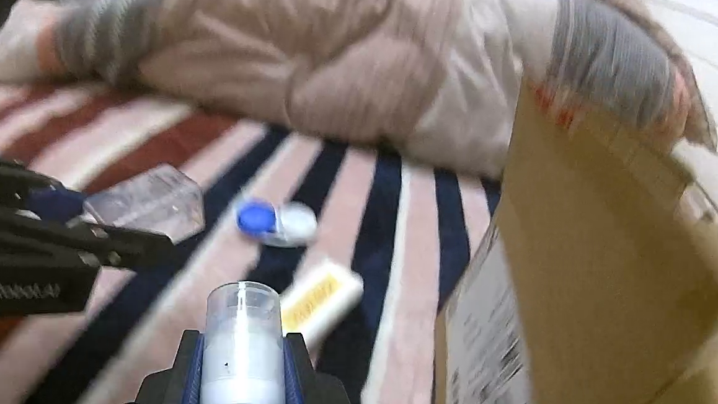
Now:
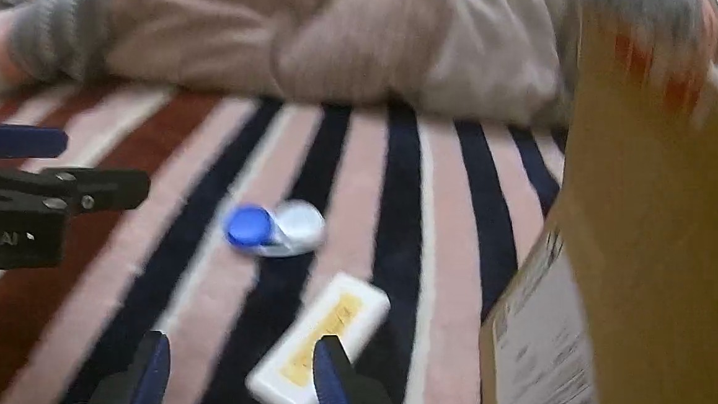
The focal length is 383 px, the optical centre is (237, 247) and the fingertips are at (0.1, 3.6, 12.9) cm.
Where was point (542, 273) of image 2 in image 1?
[485, 255]
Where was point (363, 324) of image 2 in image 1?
[340, 300]
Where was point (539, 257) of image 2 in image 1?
[484, 246]
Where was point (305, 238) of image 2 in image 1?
[301, 233]
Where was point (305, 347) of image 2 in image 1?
[296, 308]
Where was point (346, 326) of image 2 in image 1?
[328, 298]
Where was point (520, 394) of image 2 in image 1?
[466, 349]
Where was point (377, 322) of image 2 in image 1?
[352, 300]
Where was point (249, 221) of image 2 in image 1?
[257, 213]
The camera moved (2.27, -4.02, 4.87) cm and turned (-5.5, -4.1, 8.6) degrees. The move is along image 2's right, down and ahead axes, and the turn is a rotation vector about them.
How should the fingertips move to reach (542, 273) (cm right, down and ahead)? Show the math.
Same point in image 1: (485, 255)
Lens distortion: too large to triangulate
Depth ~ 11.5 cm
Right of the camera ~ 12.1 cm
Down from the camera ~ 1.0 cm
From the fingertips = (right, down, depth) - fingertips = (12.1, 1.0, 11.5) - (0.1, 3.6, 12.9) = (12.0, -2.6, -1.4) cm
Between the fingers? no
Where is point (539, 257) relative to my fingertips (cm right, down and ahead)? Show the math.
Same point in image 1: (484, 246)
Lens distortion: too large to triangulate
Depth ~ 12.0 cm
Right of the camera ~ 12.3 cm
Down from the camera ~ 0.4 cm
From the fingertips = (right, down, depth) - fingertips = (12.3, 0.4, 12.0) - (0.1, 3.6, 12.9) = (12.2, -3.2, -0.9) cm
Between the fingers? no
